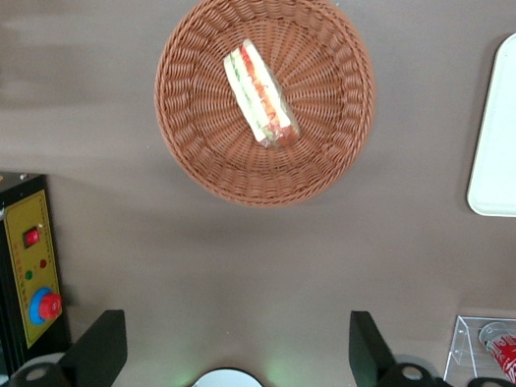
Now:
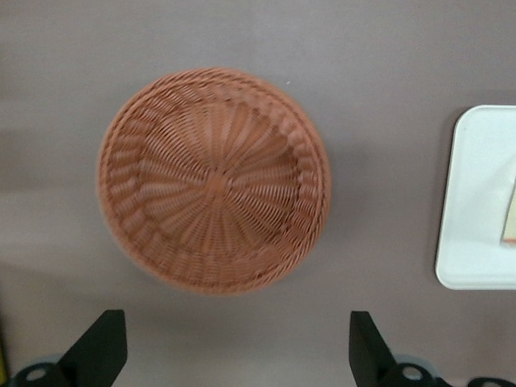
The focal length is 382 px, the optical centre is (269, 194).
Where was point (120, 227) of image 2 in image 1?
[172, 138]
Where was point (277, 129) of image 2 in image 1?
[325, 48]
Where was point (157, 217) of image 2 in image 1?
[207, 132]
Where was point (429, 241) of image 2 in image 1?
[462, 167]
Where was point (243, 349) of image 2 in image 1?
[278, 267]
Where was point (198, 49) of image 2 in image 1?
out of view
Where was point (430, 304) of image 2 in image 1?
[460, 231]
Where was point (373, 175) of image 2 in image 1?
[414, 99]
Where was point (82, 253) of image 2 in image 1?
[132, 168]
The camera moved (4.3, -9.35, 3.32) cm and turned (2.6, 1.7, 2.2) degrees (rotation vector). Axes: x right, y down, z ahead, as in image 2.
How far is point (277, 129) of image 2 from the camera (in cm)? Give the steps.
In image 1: (325, 48)
Lens distortion: small
Corrected for the turn = (325, 48) rotated by (-2.6, -1.7, -2.2) degrees = (307, 66)
Shift in y = 66 - 129 = -63 px
Pixels from centre = 66 - 194 = -128 px
Depth = (focal length · move down - pixels from centre · move ahead) / shift = (382 · (-9.35) - (-128) · 3.32) / (-63) = (-3571.7 - (-424.96)) / (-63) = -3146.74 / (-63) = 49.9 cm
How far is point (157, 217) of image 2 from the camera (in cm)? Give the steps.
In image 1: (207, 132)
Lens distortion: small
Corrected for the turn = (207, 132) rotated by (-2.6, -1.7, -2.2) degrees = (194, 152)
Shift in y = 152 - 217 = -65 px
Pixels from centre = 152 - 194 = -42 px
Depth = (focal length · move down - pixels from centre · move ahead) / shift = (382 · (-9.35) - (-42) · 3.32) / (-65) = (-3571.7 - (-139.44)) / (-65) = -3432.26 / (-65) = 52.8 cm
